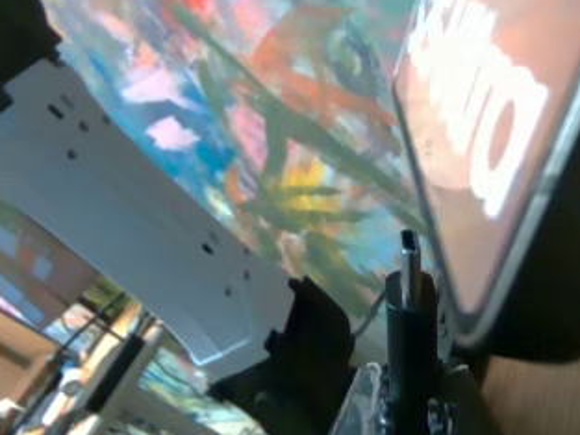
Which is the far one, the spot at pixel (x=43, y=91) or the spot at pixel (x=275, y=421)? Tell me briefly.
The spot at pixel (x=275, y=421).
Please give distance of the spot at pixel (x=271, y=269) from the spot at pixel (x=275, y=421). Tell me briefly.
Best guess: 92 mm.
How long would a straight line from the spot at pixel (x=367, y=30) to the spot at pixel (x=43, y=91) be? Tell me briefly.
Roughly 682 mm in a straight line.
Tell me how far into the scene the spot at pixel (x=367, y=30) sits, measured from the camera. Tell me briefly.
909 mm or so.
